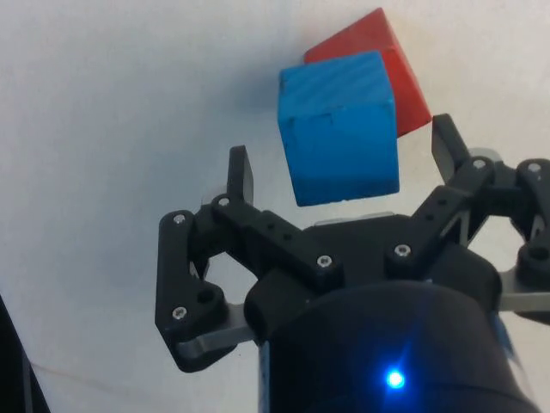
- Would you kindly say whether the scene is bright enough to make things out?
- Yes, the scene is bright enough to make things out.
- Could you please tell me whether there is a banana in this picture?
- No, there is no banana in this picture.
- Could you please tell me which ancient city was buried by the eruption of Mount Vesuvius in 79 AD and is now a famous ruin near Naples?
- Pompeii
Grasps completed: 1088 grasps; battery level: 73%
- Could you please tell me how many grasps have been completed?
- 1088 grasps have been completed.
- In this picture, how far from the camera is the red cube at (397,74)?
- approx. 25.8 centimeters
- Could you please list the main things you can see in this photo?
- I can see a blue block, a red block partly behind it, and a black robotic gripper over a pale surface.
